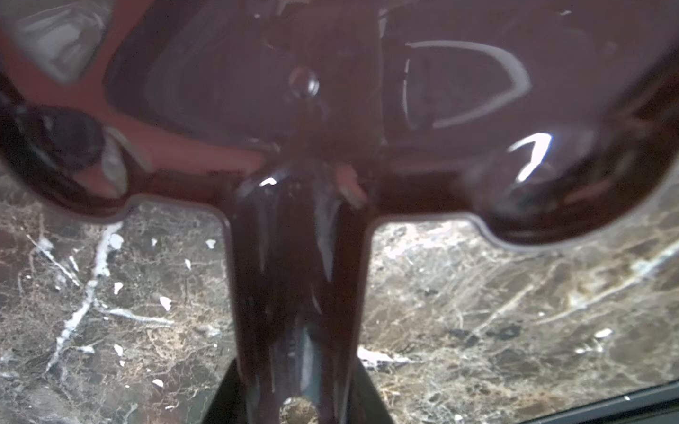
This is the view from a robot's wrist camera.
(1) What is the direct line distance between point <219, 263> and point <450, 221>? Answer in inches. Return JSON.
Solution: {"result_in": 3.5}
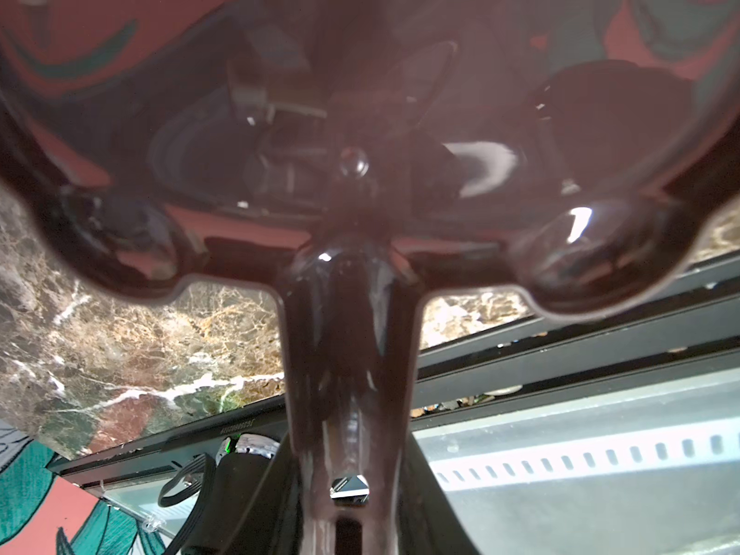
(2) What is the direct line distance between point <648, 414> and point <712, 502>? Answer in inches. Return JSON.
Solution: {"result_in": 3.6}
